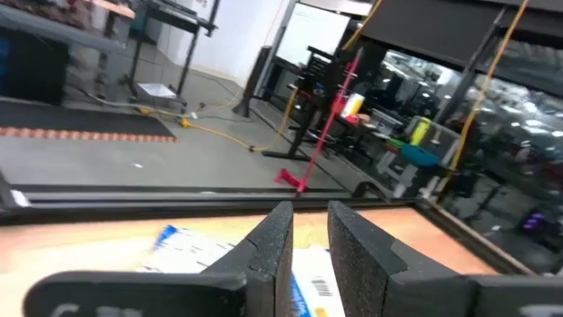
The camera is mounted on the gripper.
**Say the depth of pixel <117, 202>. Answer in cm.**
Roughly 31.2 centimeters from the viewpoint.

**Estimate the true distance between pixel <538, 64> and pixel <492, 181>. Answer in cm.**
Roughly 119.0 centimeters in a straight line.

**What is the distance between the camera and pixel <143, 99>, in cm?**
253.8 centimeters from the camera.

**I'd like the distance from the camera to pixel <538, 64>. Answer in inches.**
The camera is 110.1 inches from pixel <538, 64>.

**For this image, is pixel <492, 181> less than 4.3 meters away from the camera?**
yes

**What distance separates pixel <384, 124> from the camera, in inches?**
Depth: 93.6 inches.

